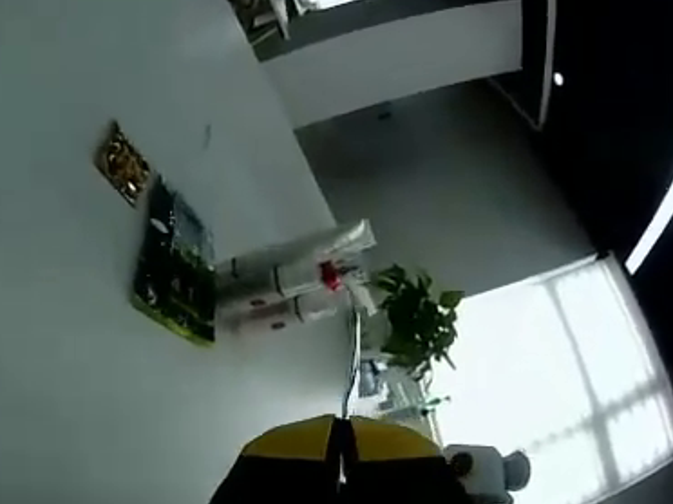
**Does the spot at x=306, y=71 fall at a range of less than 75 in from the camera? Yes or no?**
No

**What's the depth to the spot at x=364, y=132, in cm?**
355.8

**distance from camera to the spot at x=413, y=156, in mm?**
3288

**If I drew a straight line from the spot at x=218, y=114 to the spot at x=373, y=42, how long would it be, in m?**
2.289

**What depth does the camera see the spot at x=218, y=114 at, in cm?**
56.2

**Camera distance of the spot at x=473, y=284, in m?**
2.635

